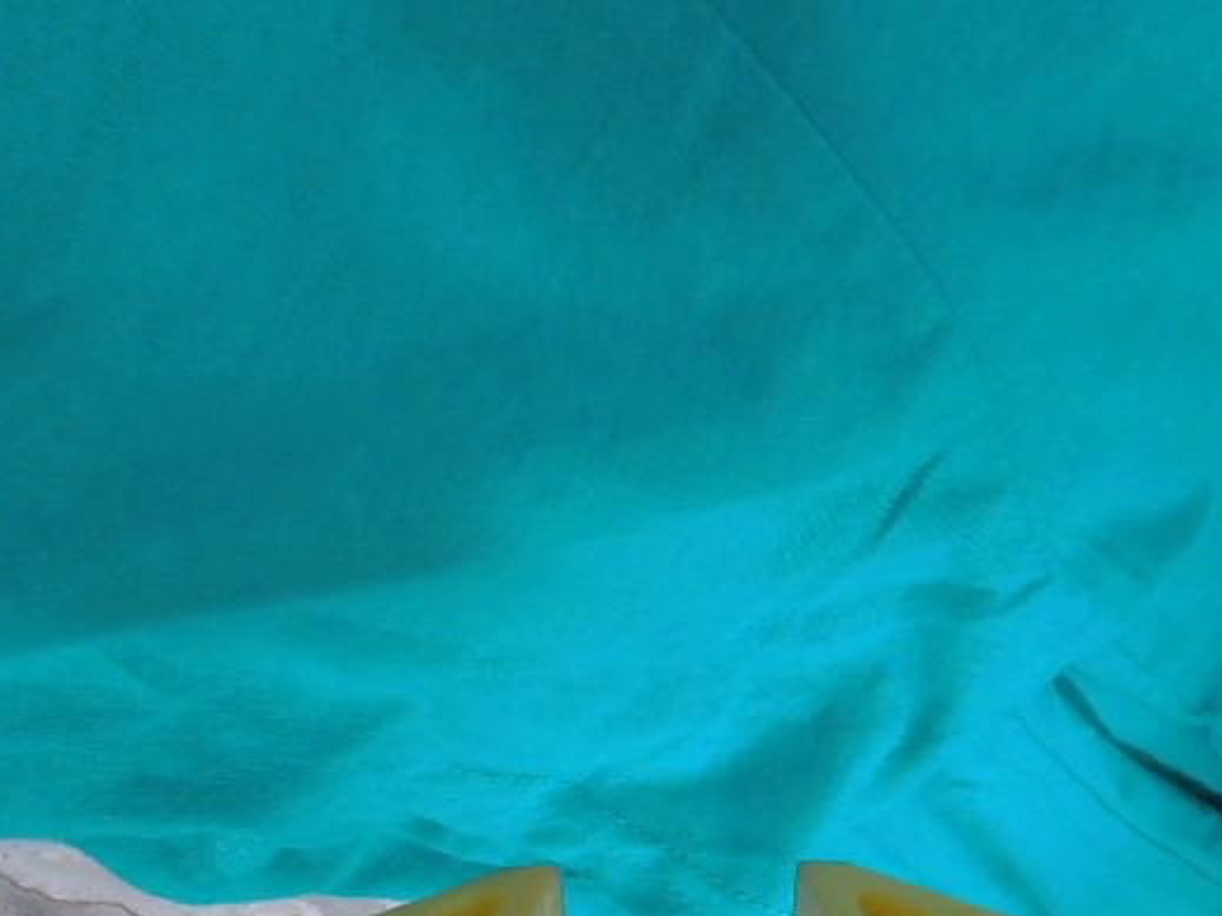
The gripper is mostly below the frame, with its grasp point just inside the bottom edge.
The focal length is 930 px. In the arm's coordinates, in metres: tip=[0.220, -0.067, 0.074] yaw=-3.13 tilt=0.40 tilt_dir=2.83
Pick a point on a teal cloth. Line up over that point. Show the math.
Teal cloth: at (679, 448)
Where the gripper would land: (550, 652)
Offset right in the image ≈ 0.018 m
Offset up in the image ≈ 0.029 m
Image right, in the arm's axes = (cos(yaw), sin(yaw)) = (cos(-3.13), sin(-3.13)) = (-1.000, -0.012)
Image up, in the arm's axes = (-sin(yaw), cos(yaw)) = (0.012, -1.000)
Move = offset right · image right + offset up · image up = 0.018 · (-1.000, -0.012) + 0.029 · (0.012, -1.000) = (-0.018, -0.029) m
Goal = tip + move = (0.220, -0.067) + (-0.018, -0.029) = (0.202, -0.096) m
Length of the move = √((-0.018)² + (-0.029)²) = 0.034 m
Lined up to begin with (within 0.02 m)? 0.034 ≥ 0.02, so no
